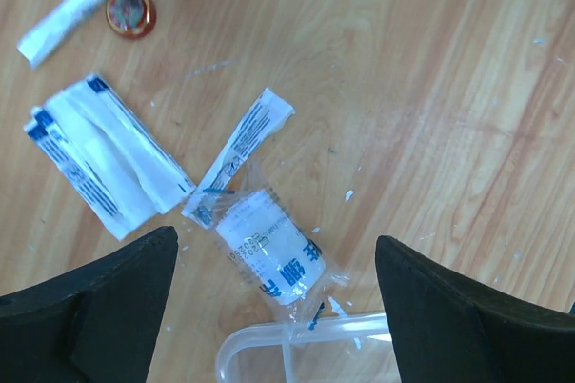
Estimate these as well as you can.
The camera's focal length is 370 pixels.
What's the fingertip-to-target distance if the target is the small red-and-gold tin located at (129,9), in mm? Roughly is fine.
148 millimeters
